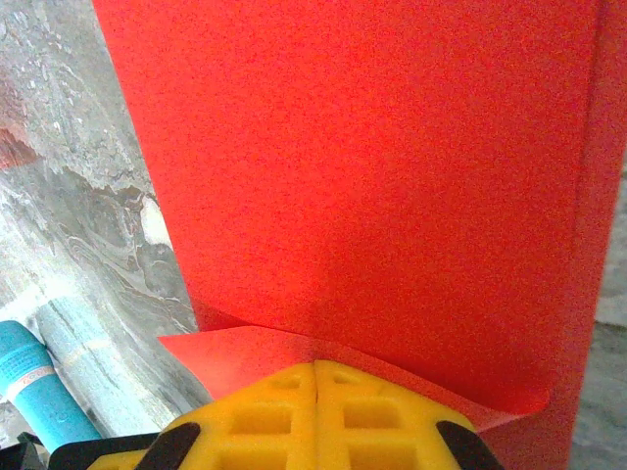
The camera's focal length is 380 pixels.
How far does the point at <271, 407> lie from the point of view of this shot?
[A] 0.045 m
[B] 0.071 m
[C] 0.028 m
B
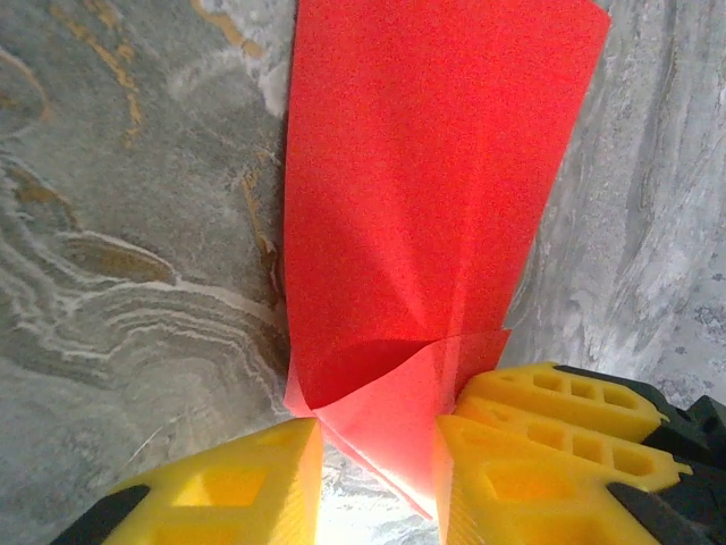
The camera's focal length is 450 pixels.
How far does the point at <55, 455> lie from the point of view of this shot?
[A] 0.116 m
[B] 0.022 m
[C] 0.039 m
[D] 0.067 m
D
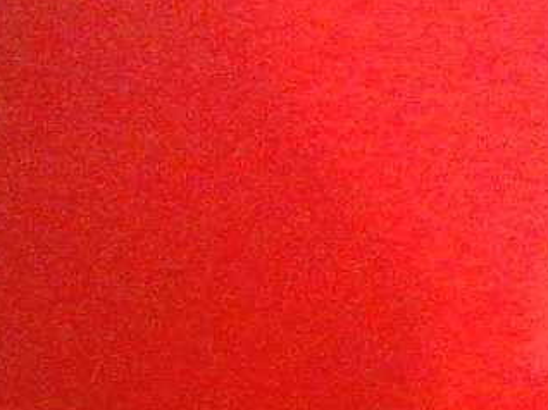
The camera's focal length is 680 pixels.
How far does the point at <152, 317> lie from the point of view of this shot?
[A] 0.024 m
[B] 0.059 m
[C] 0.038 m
B
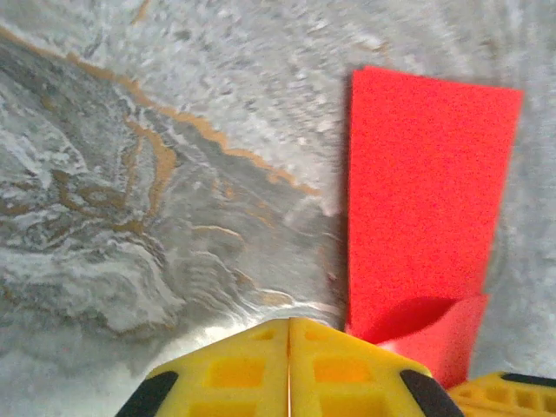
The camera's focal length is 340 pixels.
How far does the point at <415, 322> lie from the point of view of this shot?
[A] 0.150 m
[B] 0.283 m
A
